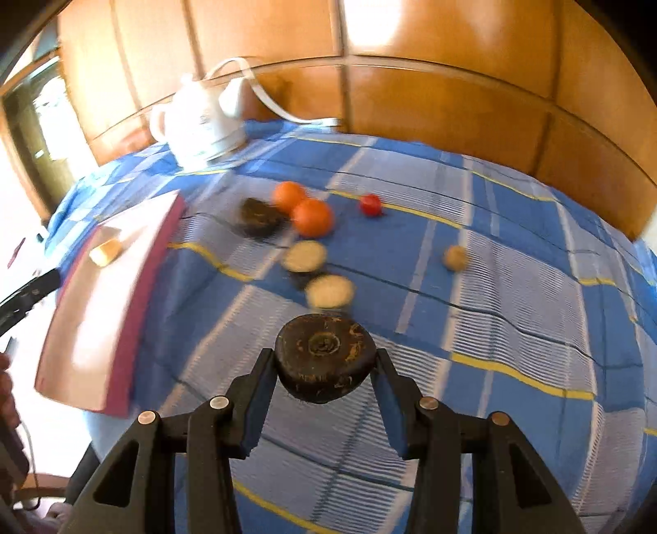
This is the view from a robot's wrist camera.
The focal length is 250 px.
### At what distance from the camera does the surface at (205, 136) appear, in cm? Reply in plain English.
From the lens, the surface at (205, 136) is about 35.4 centimetres away.

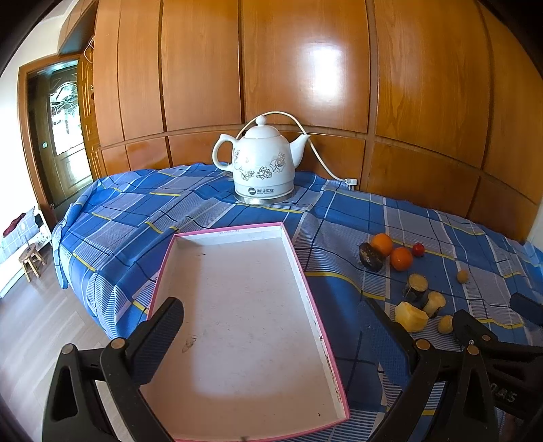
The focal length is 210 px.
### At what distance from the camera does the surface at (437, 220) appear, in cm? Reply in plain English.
From the lens, the surface at (437, 220) is about 41.5 centimetres away.

